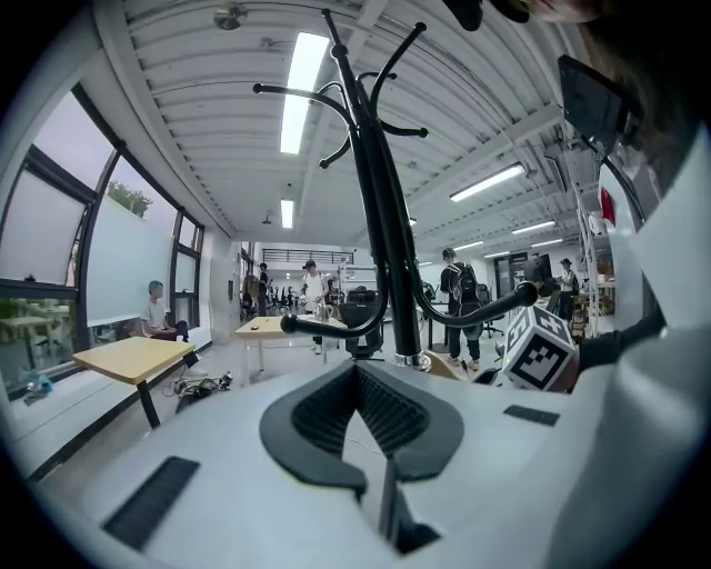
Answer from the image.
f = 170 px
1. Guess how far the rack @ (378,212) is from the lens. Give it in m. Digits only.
0.20
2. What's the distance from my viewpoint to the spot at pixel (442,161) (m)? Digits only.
2.01
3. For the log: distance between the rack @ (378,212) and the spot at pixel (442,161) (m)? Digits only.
2.80
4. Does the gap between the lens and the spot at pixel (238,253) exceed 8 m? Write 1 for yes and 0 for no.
0
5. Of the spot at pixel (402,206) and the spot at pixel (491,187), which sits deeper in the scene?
spot at pixel (491,187)
